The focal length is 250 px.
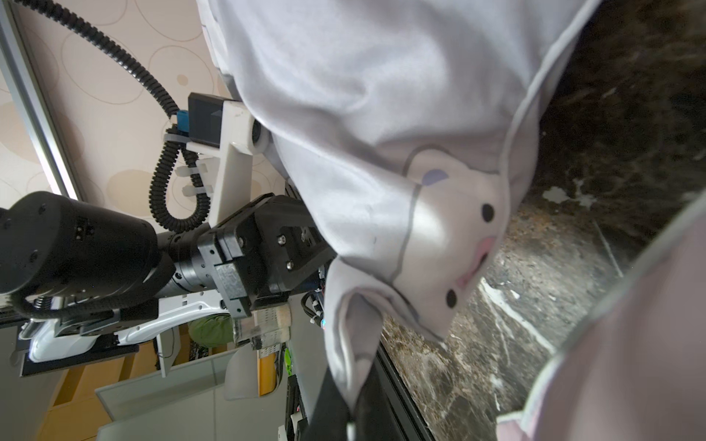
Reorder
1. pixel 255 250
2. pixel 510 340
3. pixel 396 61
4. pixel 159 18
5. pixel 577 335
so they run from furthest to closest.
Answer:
pixel 159 18 → pixel 255 250 → pixel 510 340 → pixel 577 335 → pixel 396 61

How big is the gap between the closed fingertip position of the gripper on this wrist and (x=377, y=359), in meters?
0.231

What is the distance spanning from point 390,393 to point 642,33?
31.9cm

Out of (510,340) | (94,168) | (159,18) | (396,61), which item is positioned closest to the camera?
(396,61)

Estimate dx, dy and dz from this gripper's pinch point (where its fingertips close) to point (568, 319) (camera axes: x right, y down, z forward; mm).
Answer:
(109, -4, 29)

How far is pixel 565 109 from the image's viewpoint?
11.9 cm

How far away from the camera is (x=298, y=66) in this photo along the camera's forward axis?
3.13 inches

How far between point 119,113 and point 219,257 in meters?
0.476

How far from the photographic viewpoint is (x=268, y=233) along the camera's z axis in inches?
7.48

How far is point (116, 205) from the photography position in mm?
510

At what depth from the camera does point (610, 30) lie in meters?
0.103

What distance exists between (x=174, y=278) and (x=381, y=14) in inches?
9.17

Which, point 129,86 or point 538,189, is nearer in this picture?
point 538,189

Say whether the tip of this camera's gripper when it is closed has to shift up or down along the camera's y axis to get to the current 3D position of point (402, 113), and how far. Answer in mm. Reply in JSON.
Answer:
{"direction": "up", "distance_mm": 82}

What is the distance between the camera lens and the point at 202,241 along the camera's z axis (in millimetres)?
165

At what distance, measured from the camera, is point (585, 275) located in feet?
0.382

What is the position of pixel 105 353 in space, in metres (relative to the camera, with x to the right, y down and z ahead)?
(-0.343, 0.175, 0.345)

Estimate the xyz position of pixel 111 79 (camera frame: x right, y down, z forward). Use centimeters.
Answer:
(-40.8, -22.2, 42.0)

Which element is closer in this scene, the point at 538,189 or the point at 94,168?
the point at 538,189

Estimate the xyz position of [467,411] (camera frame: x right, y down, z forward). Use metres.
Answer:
(0.089, 0.135, 0.187)

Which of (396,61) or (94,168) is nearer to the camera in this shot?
(396,61)

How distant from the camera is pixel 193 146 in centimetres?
17.9

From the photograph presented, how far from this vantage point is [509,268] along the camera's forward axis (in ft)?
0.488

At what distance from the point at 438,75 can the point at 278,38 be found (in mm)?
51

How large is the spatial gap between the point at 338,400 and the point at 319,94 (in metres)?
0.085

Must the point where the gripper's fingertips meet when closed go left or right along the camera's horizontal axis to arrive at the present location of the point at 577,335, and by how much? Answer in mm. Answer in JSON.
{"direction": "right", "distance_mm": 105}

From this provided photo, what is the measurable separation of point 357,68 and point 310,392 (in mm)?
651
